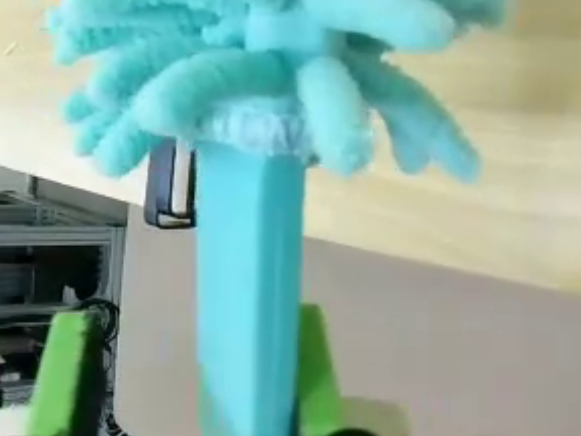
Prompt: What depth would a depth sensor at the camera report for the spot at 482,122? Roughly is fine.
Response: It's 9 inches away.

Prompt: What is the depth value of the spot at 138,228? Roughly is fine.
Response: About 39 inches.

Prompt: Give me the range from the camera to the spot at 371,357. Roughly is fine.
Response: Close to 27 inches.

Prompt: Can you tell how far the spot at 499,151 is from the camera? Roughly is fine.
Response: Depth: 9 inches.

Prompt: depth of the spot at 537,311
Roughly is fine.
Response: Depth: 23 inches.

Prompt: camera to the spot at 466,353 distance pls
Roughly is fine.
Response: Close to 25 inches.

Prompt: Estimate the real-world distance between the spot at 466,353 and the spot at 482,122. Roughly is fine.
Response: Looks like 17 inches.

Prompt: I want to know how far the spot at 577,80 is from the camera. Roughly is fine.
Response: Estimated at 8 inches.

